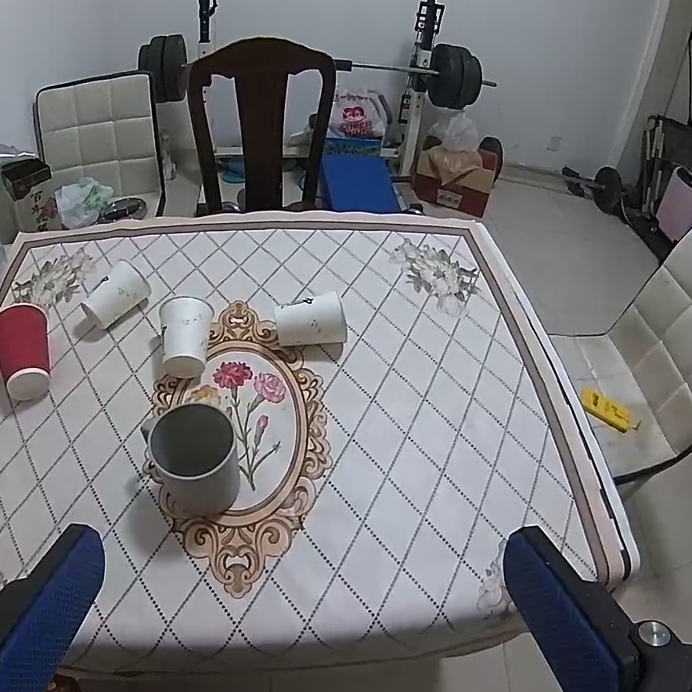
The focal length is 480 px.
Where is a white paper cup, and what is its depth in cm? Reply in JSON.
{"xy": [186, 316], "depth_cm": 60.2}
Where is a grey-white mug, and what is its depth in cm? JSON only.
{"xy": [190, 440], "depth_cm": 47.2}
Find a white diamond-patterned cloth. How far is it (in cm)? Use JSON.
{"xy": [460, 437], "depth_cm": 58.5}
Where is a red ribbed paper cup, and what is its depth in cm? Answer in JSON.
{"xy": [21, 337], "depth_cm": 56.4}
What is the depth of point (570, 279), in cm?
202.9
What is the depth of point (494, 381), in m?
0.642
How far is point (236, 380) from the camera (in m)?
0.624
